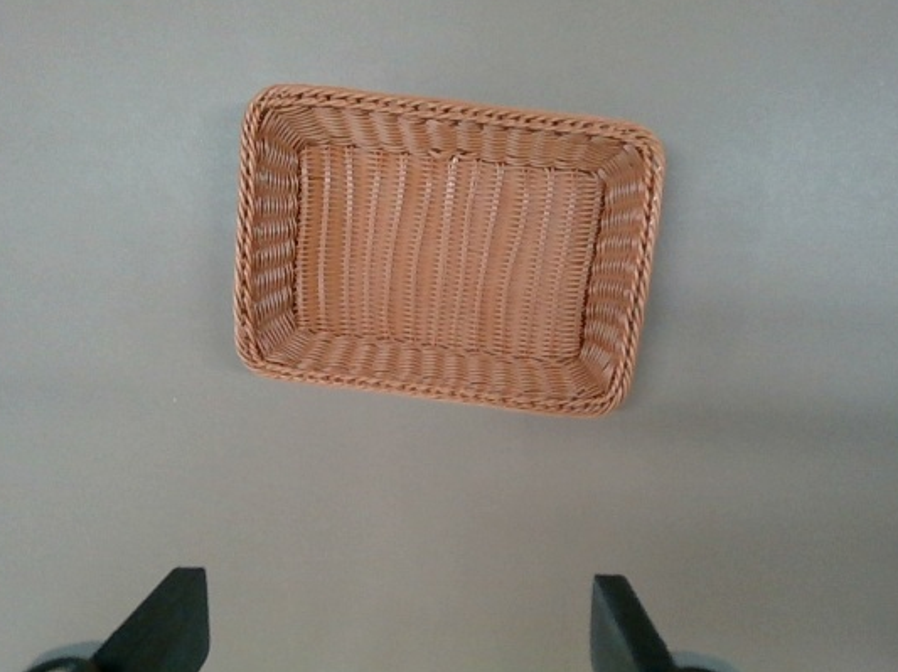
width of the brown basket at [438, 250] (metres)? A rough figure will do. Maybe 0.24 m.
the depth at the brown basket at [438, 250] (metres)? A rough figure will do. Close to 0.60 m.
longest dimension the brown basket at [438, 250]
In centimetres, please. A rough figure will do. 34 cm end to end.
